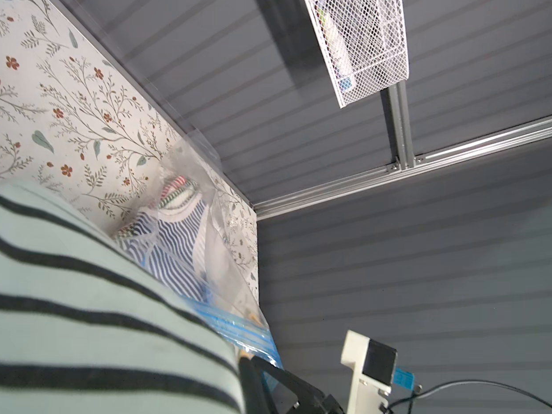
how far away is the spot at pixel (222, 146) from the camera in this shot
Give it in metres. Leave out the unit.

0.778

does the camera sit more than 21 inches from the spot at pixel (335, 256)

yes

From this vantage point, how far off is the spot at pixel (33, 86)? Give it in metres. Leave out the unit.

0.356

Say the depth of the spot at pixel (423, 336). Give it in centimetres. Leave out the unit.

70.4

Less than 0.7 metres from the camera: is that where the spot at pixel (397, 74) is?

yes

